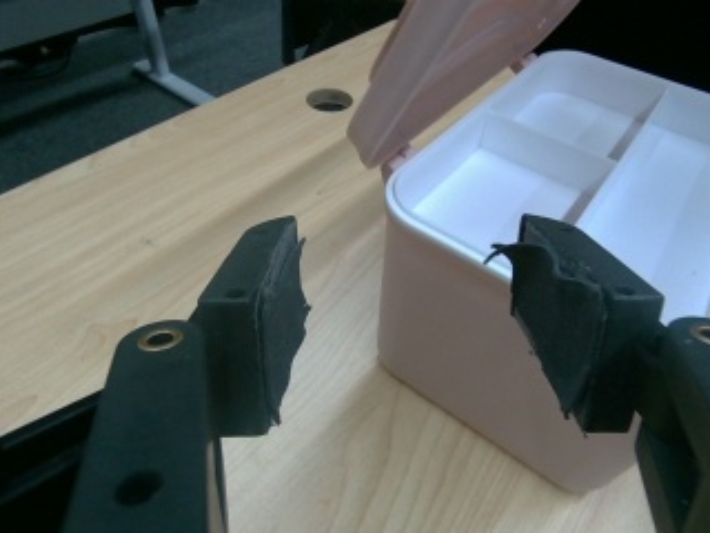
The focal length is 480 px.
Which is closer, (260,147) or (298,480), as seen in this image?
(298,480)

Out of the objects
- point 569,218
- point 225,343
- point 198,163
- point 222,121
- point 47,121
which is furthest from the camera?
point 47,121

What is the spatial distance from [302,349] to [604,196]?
0.195 meters

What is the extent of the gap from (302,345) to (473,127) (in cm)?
16.6

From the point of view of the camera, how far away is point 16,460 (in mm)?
66

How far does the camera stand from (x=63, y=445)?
69 mm

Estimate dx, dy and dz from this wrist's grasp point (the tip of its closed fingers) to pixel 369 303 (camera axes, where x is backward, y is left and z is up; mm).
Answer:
(-225, -1, -30)

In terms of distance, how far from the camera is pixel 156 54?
1.675m

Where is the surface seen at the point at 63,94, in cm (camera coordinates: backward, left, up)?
(-168.0, 99.4, 58.7)

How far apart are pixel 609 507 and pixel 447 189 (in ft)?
0.616

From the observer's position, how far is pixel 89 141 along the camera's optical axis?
151.3 cm

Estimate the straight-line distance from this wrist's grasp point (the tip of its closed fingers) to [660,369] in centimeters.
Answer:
5.6

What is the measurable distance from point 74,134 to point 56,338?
147.8 cm

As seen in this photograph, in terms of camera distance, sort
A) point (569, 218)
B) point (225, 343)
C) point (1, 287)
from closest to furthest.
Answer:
point (225, 343), point (569, 218), point (1, 287)

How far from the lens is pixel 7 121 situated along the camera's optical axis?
156.1 cm

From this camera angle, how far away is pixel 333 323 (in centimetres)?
32.0

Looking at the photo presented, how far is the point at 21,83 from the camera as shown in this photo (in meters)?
1.707

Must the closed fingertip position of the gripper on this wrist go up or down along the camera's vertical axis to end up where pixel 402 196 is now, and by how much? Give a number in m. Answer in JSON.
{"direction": "up", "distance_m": 0.027}

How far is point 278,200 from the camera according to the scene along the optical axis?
0.402m

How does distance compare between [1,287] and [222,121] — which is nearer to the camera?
[1,287]

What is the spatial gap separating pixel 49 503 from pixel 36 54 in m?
2.172

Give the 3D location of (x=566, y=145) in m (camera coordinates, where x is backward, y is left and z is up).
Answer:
(-0.249, -0.112, 0.064)

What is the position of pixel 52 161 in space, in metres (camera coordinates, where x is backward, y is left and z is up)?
(-1.439, 0.882, 0.308)

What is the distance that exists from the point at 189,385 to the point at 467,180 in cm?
21.4

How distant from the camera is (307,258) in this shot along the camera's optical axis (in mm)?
358

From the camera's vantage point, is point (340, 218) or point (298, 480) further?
point (340, 218)

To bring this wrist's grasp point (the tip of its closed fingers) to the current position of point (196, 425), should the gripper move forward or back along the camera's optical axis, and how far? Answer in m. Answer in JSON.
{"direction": "back", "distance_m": 0.049}
